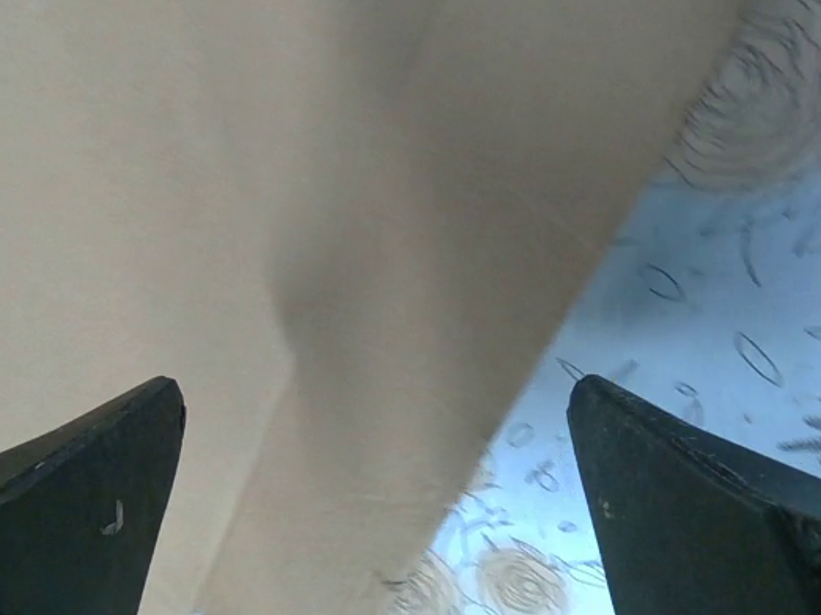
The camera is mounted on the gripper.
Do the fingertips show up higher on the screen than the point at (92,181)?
No.

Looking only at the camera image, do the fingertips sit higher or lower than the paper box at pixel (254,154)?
In the camera image, the fingertips appear lower than the paper box at pixel (254,154).

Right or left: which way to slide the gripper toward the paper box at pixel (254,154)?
Going by the photo, left.

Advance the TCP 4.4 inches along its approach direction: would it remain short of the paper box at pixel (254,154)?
no

